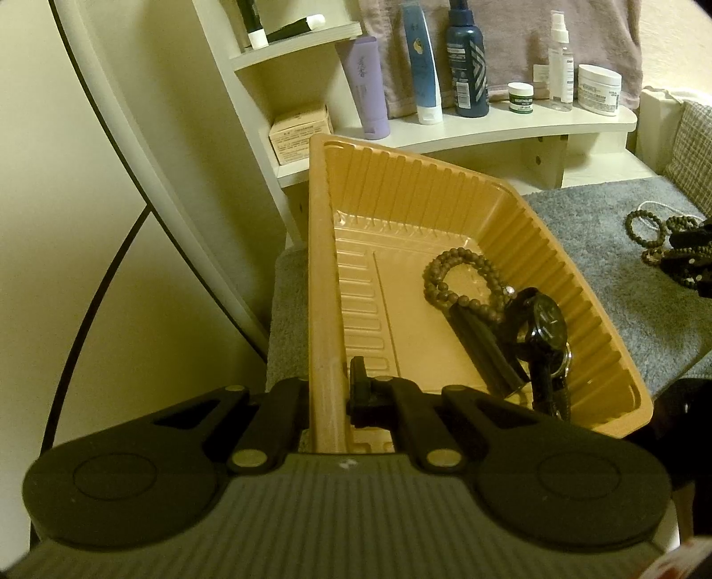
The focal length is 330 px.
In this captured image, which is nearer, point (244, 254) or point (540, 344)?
point (540, 344)

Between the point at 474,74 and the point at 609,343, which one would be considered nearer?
the point at 609,343

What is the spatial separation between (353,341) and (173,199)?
1.054ft

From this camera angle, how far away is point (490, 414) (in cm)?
7.2

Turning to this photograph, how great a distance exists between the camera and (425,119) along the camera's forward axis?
314mm

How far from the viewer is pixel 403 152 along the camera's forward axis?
10.58 inches

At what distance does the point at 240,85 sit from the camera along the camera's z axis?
0.243 m

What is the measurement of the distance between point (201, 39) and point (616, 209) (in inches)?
20.55

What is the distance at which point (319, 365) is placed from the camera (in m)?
0.119

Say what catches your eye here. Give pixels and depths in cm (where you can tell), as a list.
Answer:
- orange plastic tray (321, 250): 16.5 cm
- black watch (543, 330): 18.2 cm
- brown bead bracelet (463, 285)

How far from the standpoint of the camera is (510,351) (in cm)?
19.2

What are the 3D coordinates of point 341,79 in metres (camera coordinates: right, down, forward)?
(-0.005, -0.232, 0.319)

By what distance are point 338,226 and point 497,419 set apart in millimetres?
222

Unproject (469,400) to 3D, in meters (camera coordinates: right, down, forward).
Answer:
(0.032, 0.030, 0.078)

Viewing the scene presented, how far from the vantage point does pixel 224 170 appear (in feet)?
1.286

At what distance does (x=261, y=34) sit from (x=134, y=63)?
0.172 m

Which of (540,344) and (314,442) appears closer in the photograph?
(314,442)

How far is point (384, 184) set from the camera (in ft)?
0.907
